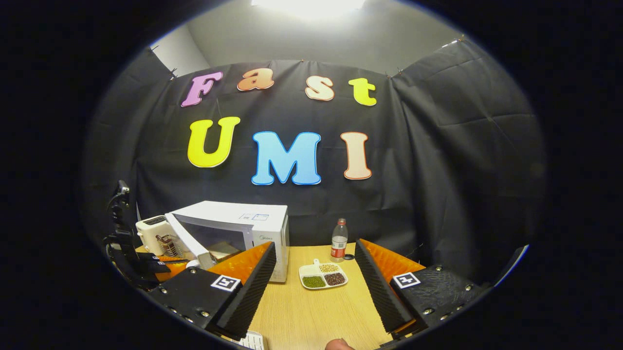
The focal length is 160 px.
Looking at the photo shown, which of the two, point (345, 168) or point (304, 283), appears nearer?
point (304, 283)

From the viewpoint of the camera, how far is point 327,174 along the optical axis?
787 millimetres

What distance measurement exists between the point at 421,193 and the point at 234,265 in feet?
2.966

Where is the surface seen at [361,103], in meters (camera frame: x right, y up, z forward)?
(0.303, 0.532, 0.844)

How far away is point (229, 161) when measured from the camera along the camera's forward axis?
0.699 m

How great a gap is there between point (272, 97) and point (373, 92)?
672 mm

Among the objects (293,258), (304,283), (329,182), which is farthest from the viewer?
(329,182)

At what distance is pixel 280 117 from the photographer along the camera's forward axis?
2.493ft

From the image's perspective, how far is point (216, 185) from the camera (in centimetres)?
68.2

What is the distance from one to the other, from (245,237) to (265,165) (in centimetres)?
44.9

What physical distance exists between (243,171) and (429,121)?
104.7cm

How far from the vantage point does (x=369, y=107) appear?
84.9cm

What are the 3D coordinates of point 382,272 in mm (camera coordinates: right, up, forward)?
(48, -73, 81)

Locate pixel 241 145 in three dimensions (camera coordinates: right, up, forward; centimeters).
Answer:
(-36.0, 18.9, 71.5)

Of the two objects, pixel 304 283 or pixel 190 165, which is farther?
pixel 190 165

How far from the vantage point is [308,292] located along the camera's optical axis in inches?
13.59

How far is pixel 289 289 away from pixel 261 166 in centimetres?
61.4

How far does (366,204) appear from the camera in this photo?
0.801 metres

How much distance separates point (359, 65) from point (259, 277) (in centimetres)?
143.6

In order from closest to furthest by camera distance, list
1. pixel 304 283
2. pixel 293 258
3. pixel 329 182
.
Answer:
1. pixel 304 283
2. pixel 293 258
3. pixel 329 182

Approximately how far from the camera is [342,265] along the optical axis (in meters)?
0.514

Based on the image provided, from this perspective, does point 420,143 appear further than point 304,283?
Yes

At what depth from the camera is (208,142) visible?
677mm
